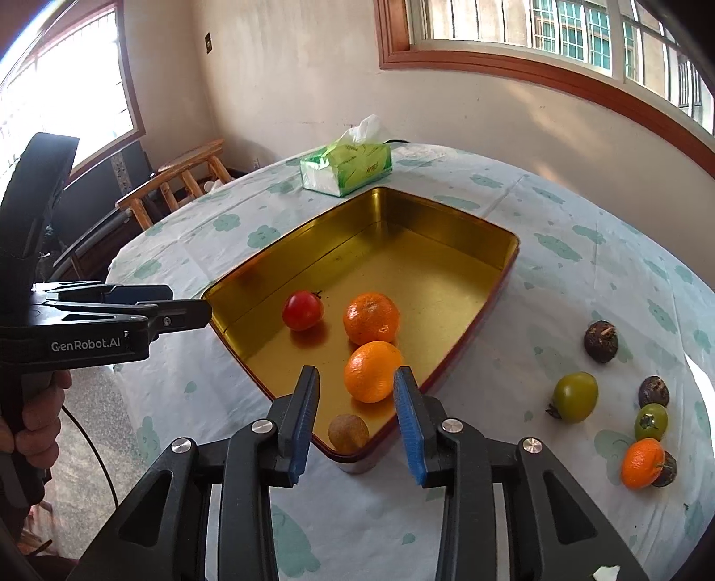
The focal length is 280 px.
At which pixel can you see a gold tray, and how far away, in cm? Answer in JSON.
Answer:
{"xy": [447, 241], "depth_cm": 28.4}

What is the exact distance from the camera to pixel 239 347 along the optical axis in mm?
222

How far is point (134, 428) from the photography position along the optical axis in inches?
6.62

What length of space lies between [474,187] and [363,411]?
1.296 ft

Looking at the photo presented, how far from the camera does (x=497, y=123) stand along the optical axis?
0.577 metres

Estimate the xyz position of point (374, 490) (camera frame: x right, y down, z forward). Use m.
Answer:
(0.012, 0.113, 0.140)

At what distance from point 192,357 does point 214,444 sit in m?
0.182

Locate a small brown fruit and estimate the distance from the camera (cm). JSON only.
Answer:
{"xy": [349, 432], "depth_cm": 13.1}

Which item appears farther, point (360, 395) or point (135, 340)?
point (360, 395)

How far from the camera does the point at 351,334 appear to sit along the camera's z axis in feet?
0.657

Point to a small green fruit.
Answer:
(651, 421)

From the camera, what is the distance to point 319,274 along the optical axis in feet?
0.905

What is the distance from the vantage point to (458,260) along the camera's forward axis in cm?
27.1

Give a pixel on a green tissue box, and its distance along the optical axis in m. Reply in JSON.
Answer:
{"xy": [346, 167], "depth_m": 0.373}

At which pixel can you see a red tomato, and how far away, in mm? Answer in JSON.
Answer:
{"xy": [303, 310], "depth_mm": 212}

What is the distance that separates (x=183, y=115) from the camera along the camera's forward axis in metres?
1.771

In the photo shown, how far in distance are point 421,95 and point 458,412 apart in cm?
92.5

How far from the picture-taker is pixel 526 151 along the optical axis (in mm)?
565

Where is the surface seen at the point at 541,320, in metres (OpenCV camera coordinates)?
(0.171, 0.015, 0.210)

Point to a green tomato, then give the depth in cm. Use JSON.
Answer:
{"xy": [575, 396], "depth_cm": 13.3}

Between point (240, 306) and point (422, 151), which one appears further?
point (422, 151)

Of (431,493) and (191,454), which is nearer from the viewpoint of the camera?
(191,454)

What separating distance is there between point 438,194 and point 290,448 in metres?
0.402
